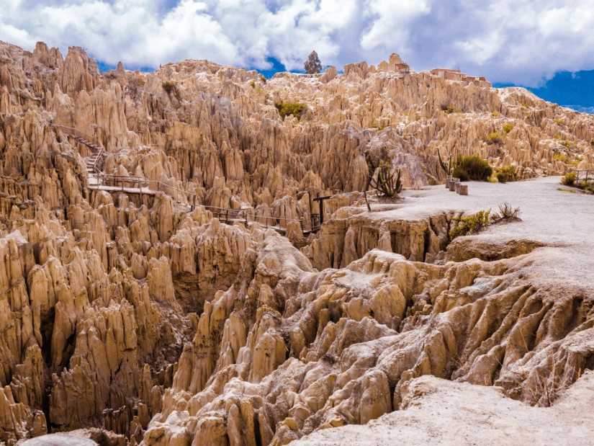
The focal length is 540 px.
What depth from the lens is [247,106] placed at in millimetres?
50438

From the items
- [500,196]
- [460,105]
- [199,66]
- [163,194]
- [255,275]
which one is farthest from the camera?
[199,66]

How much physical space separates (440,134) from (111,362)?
39.9 metres

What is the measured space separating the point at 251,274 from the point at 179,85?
3736 cm

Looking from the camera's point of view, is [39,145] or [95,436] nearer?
[95,436]

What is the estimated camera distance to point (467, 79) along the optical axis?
236 ft

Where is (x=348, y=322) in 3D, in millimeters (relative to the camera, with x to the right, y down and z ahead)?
(966, 1878, 10195)

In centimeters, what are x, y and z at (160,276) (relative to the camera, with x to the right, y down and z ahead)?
(-605, 236, 2386)

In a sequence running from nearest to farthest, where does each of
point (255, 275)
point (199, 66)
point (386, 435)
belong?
point (386, 435) < point (255, 275) < point (199, 66)

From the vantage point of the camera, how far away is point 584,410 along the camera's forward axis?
227 inches

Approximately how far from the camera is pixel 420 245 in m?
17.4

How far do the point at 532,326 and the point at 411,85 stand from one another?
201ft

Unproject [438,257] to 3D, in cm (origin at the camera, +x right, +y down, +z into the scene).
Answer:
(417, 102, 1592)

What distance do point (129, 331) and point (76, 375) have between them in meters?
2.39

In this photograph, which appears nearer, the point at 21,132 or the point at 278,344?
the point at 278,344

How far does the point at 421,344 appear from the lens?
8398 mm

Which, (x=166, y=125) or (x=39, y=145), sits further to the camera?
(x=166, y=125)

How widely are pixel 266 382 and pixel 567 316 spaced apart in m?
5.33

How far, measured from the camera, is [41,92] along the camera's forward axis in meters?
35.9

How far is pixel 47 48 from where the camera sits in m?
41.3

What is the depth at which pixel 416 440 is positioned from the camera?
5680mm

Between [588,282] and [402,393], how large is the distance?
3.58 meters

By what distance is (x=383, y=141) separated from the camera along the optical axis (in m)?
38.0
